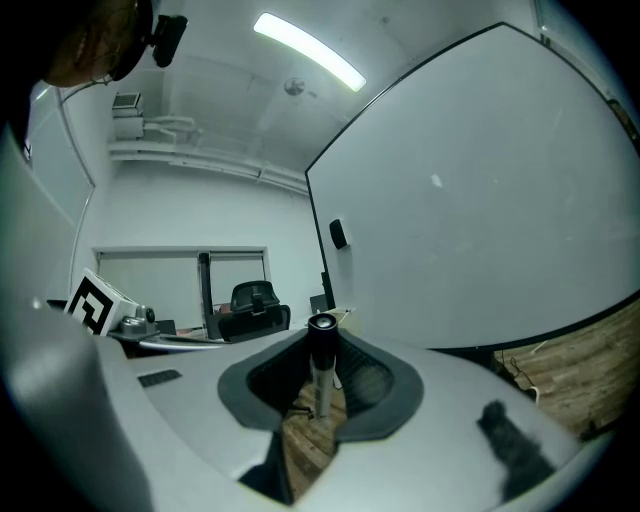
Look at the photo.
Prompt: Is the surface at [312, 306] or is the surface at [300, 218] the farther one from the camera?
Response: The surface at [300, 218], it's more distant.

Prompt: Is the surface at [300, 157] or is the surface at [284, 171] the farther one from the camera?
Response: The surface at [300, 157], it's more distant.

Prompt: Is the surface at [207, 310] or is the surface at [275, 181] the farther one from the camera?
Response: The surface at [275, 181], it's more distant.

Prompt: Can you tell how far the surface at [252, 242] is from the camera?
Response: Around 1.90 m.

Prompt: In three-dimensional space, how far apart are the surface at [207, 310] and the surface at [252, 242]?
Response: Estimated: 1.02 m.

